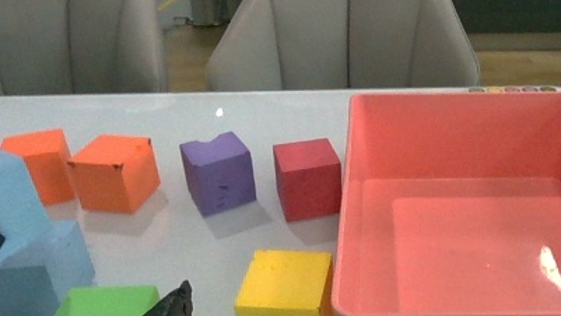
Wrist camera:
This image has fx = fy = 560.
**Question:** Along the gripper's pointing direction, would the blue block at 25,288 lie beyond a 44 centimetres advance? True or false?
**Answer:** false

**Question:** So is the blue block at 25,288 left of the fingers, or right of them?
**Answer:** left

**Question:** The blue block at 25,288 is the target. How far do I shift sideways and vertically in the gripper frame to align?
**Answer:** left: 26.3 centimetres, then down: 22.3 centimetres

